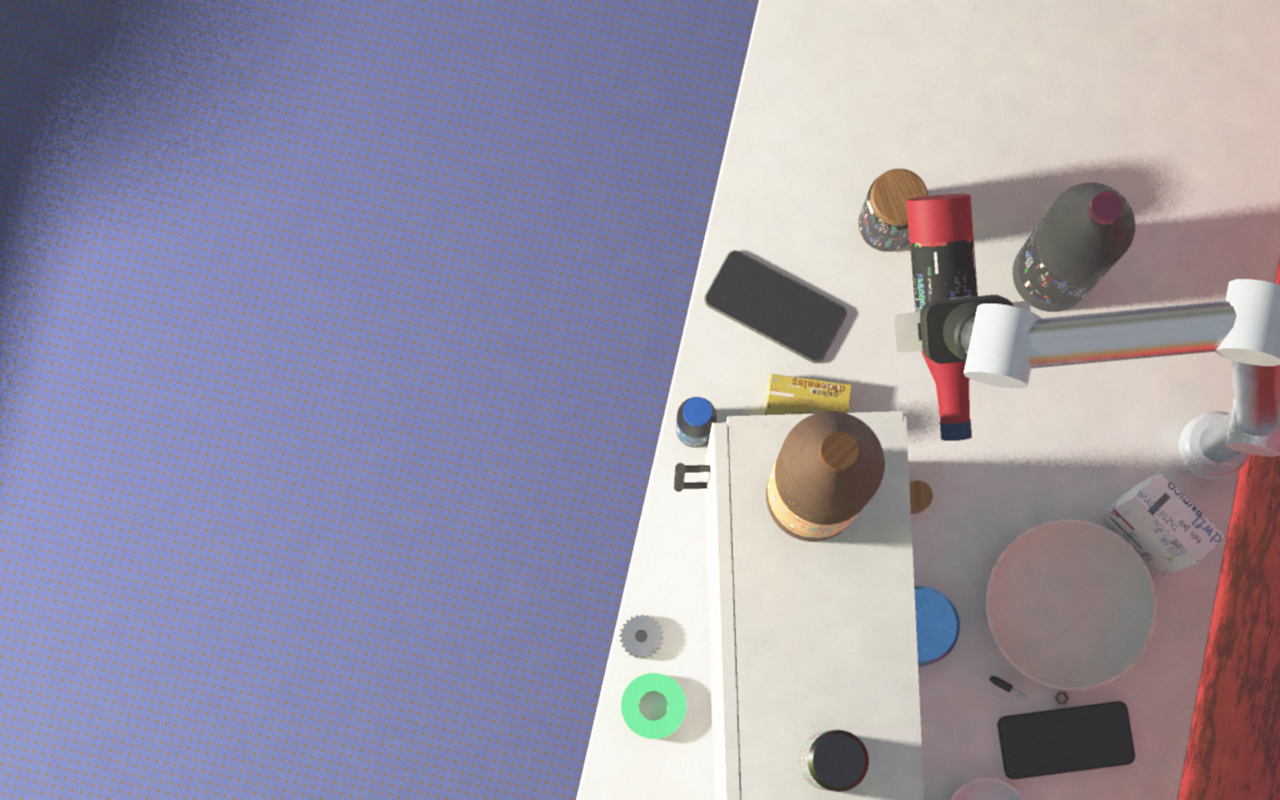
### what is distance of the phone near [1066, 740] to the camera
No need to be exact. Say it as you would aloud.
Two hundred forty-five centimetres.

### Between the bottle near [943, 280] and the plug near [1005, 685], which is at greater depth?
The plug.

### Measure how far the plug near [1005, 685] and the bottle near [943, 280] are from each other. No need to be exact. Say it as you would aloud.
Fifty-four centimetres.

### which one closer to camera, the gear near [641, 626] or point [1254, 467]?
The gear near [641, 626].

### If I'm looking through this camera, how far away is point [521, 7]? No need to be exact. Say it as you would aloud.
Three hundred fifty-two centimetres.

### Need depth of point [1238, 295] from the camera. No need to be exact. Say it as you would aloud.
One hundred ninety-one centimetres.

### Let me know the depth of point [713, 700]. No need to be exact. Say it as you would aloud.
Two hundred thirty-nine centimetres.

### Tell me how far into the scene point [1204, 450] sits, measured from the camera. No need to be exact. Say it as you would aloud.
Two hundred forty-six centimetres.

